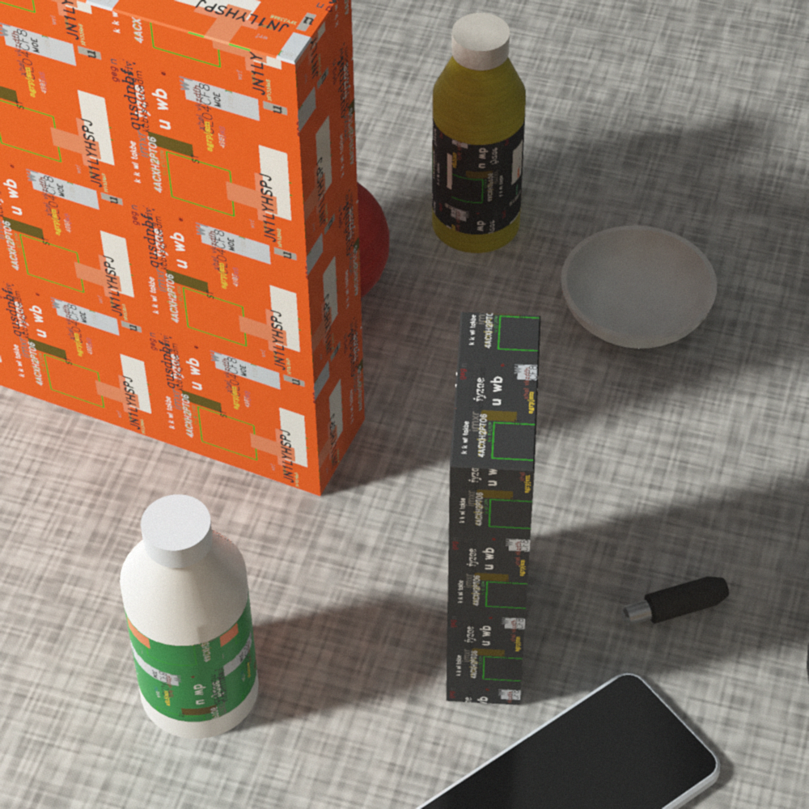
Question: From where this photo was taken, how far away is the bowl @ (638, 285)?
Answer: 121.2 cm.

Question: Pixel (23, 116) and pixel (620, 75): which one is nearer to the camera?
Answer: Pixel (23, 116).

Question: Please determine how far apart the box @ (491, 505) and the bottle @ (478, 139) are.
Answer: 30.3 cm.

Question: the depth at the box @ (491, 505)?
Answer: 92.6 cm.

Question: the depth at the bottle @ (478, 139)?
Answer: 116.7 cm.

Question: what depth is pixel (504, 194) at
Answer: 120.5 cm.

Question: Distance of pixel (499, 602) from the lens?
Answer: 98.0 cm.

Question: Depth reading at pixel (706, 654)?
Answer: 106.4 cm.

